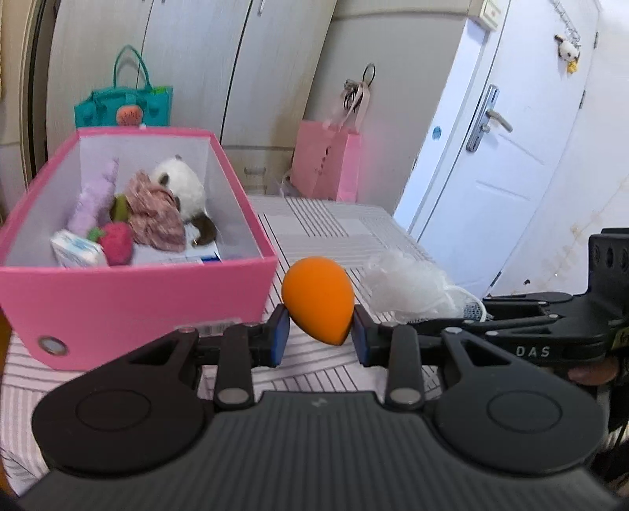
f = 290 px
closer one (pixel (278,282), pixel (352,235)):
Pixel (278,282)
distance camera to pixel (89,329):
0.144 m
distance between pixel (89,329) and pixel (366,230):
0.447 m
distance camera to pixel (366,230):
0.514 m
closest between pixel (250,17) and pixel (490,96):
Pixel (490,96)
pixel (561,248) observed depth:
1.092 m
